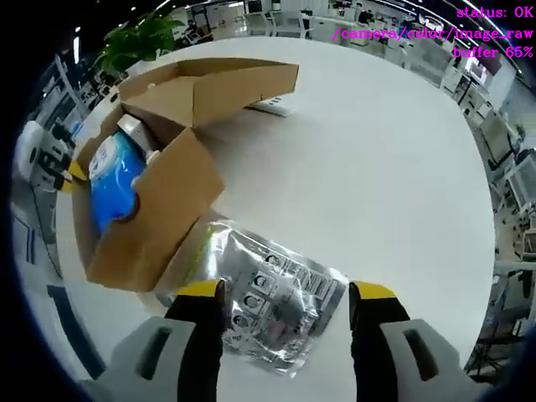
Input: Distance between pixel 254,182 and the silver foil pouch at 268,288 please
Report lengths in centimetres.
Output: 11.3 cm
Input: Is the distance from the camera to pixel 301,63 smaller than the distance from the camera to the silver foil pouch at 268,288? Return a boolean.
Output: false
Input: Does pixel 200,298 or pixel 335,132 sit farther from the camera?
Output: pixel 335,132
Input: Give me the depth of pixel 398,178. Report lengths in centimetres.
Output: 18.8 cm
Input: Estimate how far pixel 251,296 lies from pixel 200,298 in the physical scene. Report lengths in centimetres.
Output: 7.7 cm
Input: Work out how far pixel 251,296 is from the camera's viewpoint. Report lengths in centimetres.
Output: 14.2 cm
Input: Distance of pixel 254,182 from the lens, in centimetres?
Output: 19.4 cm
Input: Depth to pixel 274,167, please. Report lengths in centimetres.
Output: 20.1 cm
